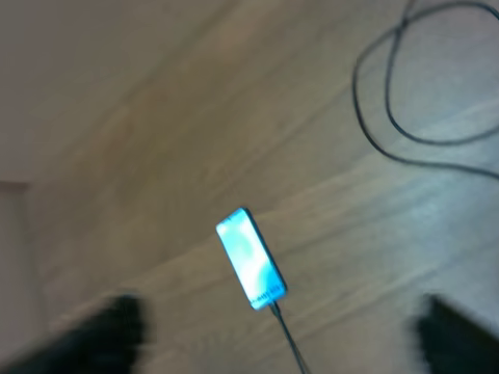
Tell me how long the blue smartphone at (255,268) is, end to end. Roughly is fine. 16 cm
